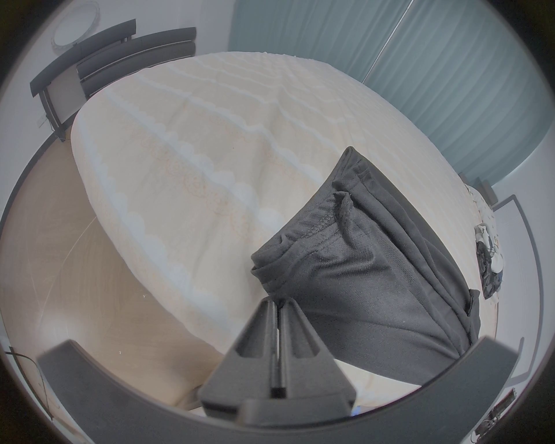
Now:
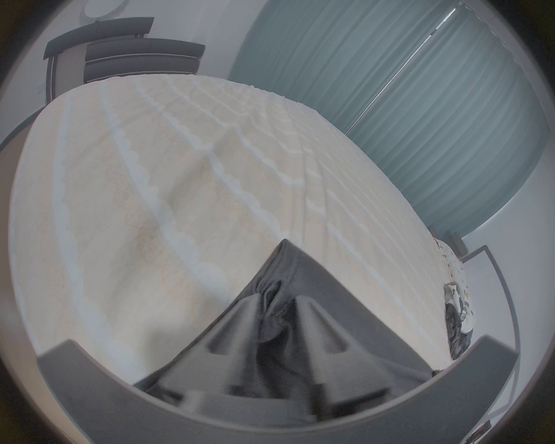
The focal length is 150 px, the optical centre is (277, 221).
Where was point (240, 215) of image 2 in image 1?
[313, 140]
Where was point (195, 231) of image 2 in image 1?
[292, 148]
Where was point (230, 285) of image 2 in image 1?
[323, 175]
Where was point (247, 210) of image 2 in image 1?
[316, 138]
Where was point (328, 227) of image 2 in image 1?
[369, 151]
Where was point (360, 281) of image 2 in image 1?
[399, 188]
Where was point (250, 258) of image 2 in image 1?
[328, 163]
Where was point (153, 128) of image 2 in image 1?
[222, 95]
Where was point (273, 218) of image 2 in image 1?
[333, 143]
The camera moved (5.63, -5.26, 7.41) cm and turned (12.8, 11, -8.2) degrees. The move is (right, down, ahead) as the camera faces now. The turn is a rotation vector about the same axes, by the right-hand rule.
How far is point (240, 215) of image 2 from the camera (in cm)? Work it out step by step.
In image 1: (313, 140)
Lens distortion: too large to triangulate
Depth by eye: about 13.4 cm
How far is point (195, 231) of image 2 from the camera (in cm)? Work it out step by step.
In image 1: (292, 148)
Lens distortion: too large to triangulate
Depth by eye: about 10.5 cm
